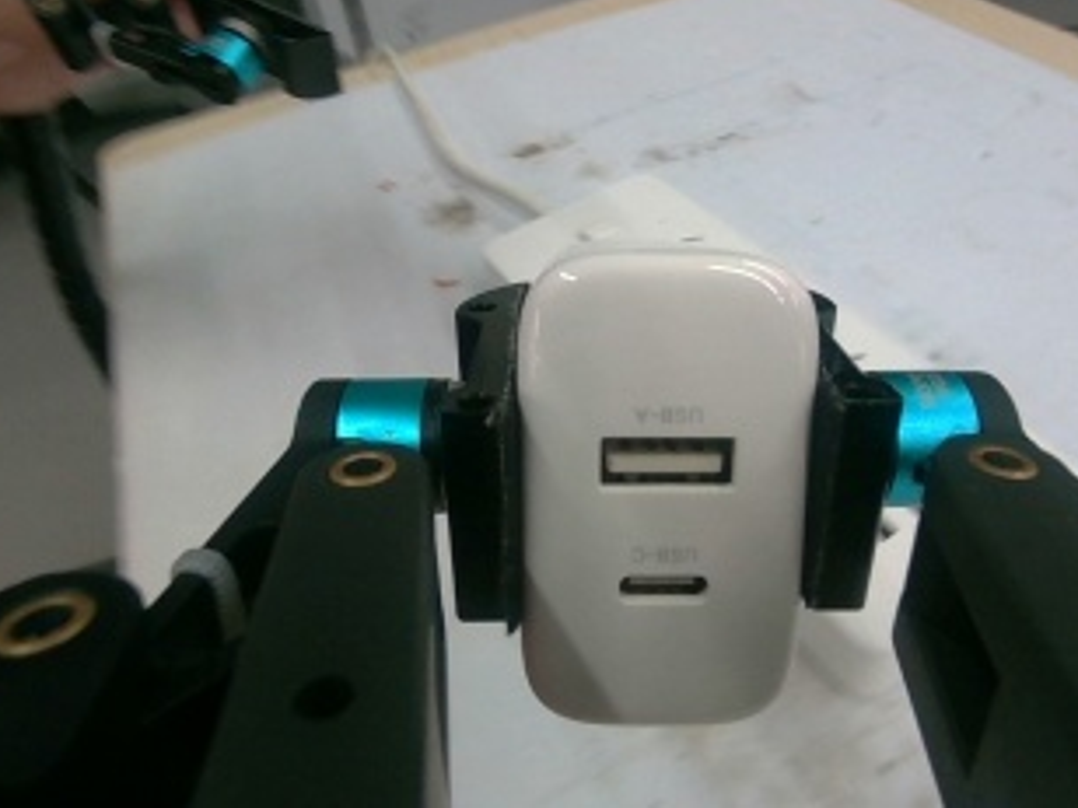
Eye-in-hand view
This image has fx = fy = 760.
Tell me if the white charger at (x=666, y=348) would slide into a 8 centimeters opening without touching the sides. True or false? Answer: true
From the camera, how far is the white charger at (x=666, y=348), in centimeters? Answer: The camera is 8.8 centimeters from the white charger at (x=666, y=348).
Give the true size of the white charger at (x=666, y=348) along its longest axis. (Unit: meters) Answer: It comes to about 0.061 meters.
